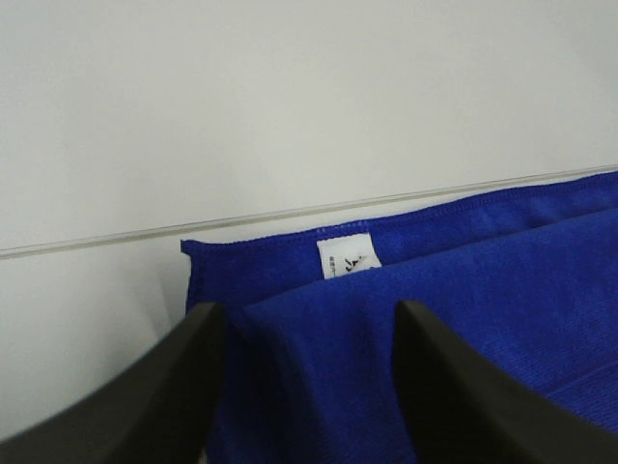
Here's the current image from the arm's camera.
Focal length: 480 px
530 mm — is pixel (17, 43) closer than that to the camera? yep
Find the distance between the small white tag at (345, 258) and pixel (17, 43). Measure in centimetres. Estimated: 19 cm.
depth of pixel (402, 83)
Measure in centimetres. Estimated at 27 cm.
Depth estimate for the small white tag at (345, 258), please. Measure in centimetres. It's 20 cm away.
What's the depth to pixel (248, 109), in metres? 0.24 m.
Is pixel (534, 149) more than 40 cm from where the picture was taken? nope
